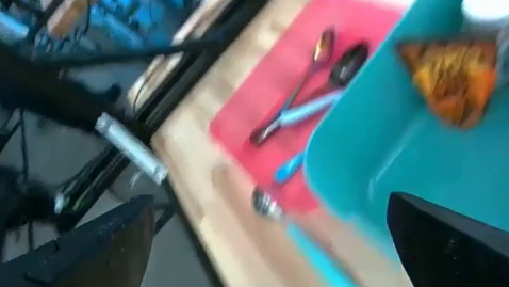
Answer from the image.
[request] Should the TCP slide left or right to align with the small jar @ <499, 6>?
[reply] right
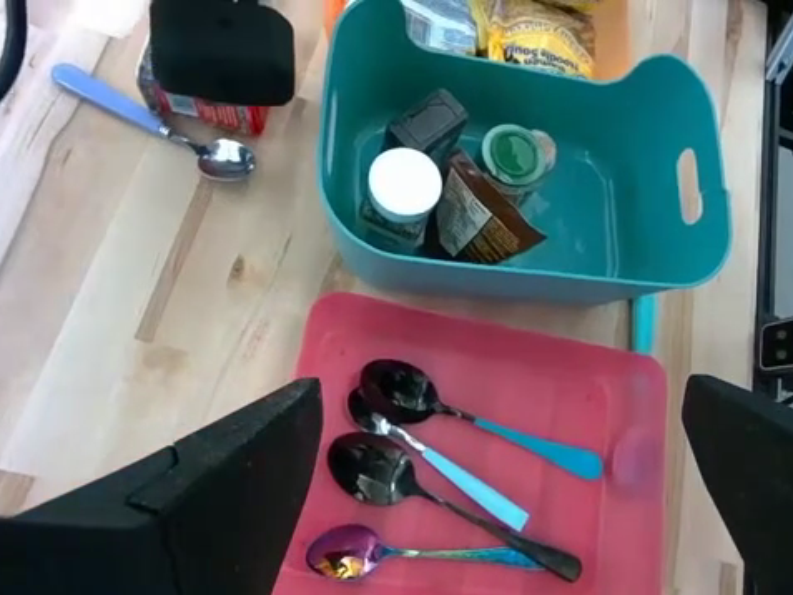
[request] Should the TCP slide left or right to align with the white-lidded jar @ <403, 198>?
[reply] left
